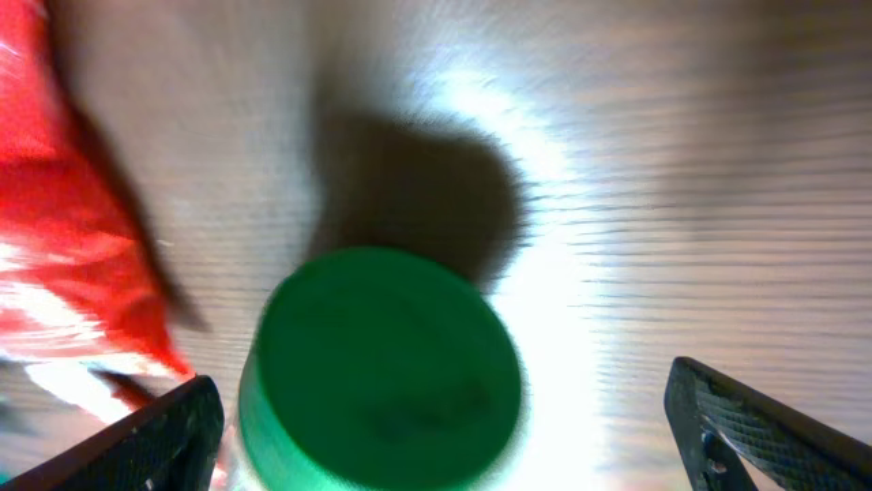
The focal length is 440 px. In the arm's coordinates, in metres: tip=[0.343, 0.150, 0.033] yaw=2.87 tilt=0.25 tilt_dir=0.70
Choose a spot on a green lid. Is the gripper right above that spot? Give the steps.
Green lid: at (379, 389)
Spot straight below the gripper: (431, 406)
Offset right in the image ≈ -0.010 m
Offset up in the image ≈ 0.007 m
Image right, in the arm's axes = (cos(yaw), sin(yaw)) = (cos(2.87), sin(2.87)) = (-0.963, 0.268)
Image up, in the arm's axes = (-sin(yaw), cos(yaw)) = (-0.268, -0.963)
Move = offset right × image right + offset up × image up = -0.010 × (-0.963, 0.268) + 0.007 × (-0.268, -0.963) = (0.008, -0.009) m
Goal = tip + move = (0.343, 0.150) + (0.008, -0.009) = (0.351, 0.141) m
Distance to move = √(0.008² + (-0.009)²) = 0.012 m
Lined up (within 0.02 m)? 0.012 < 0.02, so yes
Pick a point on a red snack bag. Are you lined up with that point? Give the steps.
Red snack bag: at (79, 298)
Spot straight below the gripper: (431, 406)
Offset right in the image ≈ -0.101 m
Offset up in the image ≈ 0.001 m
Image right, in the arm's axes = (cos(yaw), sin(yaw)) = (cos(2.87), sin(2.87)) = (-0.963, 0.268)
Image up, in the arm's axes = (-sin(yaw), cos(yaw)) = (-0.268, -0.963)
Move = offset right × image right + offset up × image up = -0.101 × (-0.963, 0.268) + 0.001 × (-0.268, -0.963) = (0.097, -0.028) m
Goal = tip + move = (0.343, 0.150) + (0.097, -0.028) = (0.440, 0.122) m
Distance to move = √(0.097² + (-0.028)²) = 0.101 m
Lined up (within 0.02 m)? 0.101 ≥ 0.02, so no
